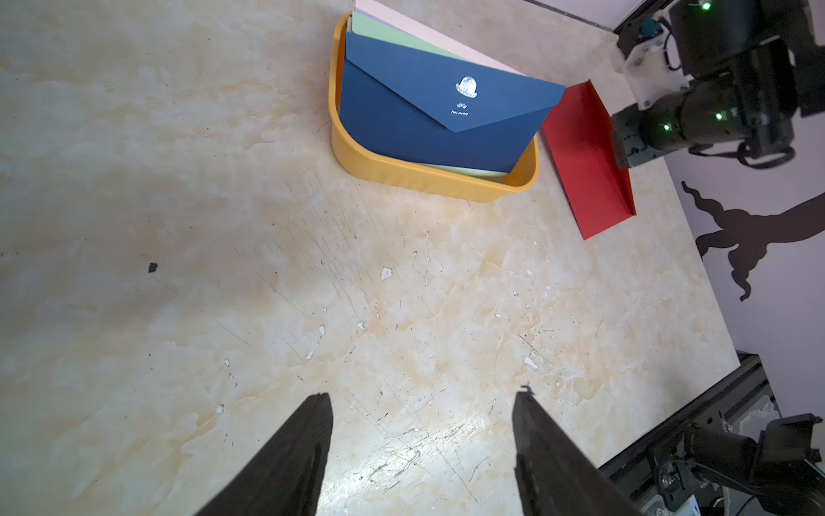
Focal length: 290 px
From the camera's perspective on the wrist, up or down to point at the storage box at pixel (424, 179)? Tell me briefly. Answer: Should be up.
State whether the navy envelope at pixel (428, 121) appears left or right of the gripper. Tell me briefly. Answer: Easy: right.
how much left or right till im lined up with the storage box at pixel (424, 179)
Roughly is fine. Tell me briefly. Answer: 1 centimeter right, more or less.
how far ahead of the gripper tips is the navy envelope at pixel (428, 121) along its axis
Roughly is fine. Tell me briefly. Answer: Still 24 centimeters.
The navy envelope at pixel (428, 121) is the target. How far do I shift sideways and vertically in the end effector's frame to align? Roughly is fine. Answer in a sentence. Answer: Move 1 centimeter to the right and 6 centimeters up.
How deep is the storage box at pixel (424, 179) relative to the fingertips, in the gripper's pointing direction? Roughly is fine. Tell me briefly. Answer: 23 centimeters more.
